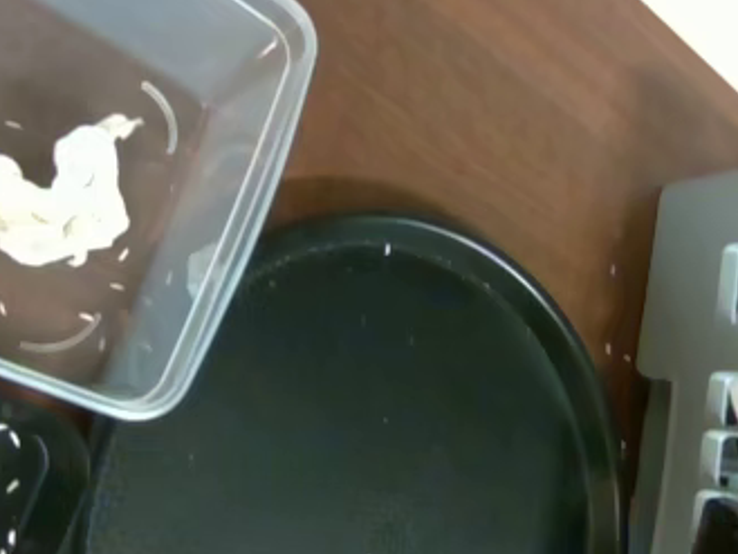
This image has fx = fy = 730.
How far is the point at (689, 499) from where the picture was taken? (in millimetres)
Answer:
It's 475 millimetres away.
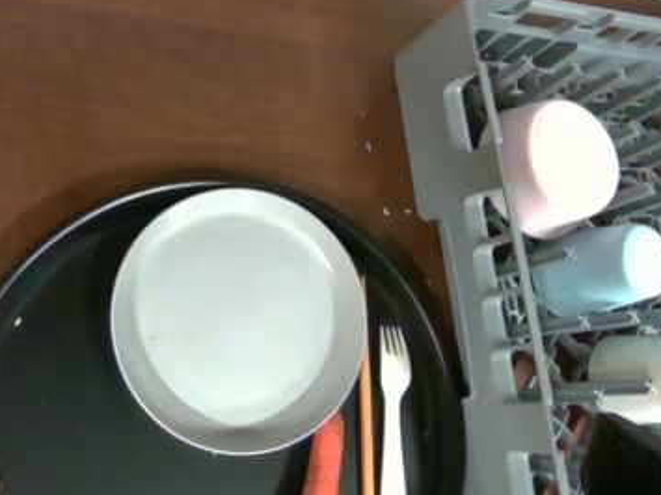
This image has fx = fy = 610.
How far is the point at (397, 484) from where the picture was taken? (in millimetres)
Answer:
It's 455 millimetres away.
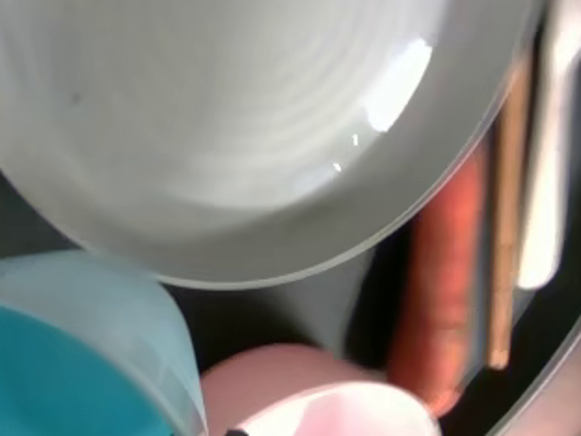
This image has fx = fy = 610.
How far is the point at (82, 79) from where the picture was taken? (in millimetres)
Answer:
It's 172 millimetres away.
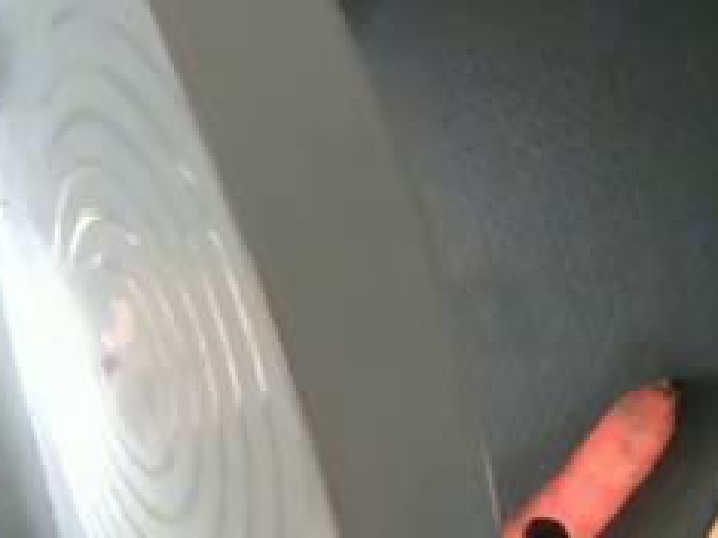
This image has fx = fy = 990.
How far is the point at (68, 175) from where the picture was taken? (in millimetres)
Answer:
It's 180 millimetres away.
